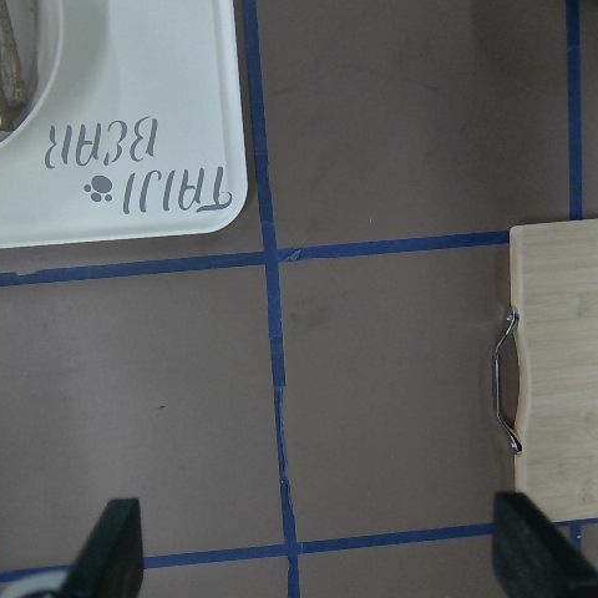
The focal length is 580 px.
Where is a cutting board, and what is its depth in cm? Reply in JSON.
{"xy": [589, 277], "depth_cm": 43.8}
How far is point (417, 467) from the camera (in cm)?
46.8
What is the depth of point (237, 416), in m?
0.455
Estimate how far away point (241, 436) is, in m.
0.458
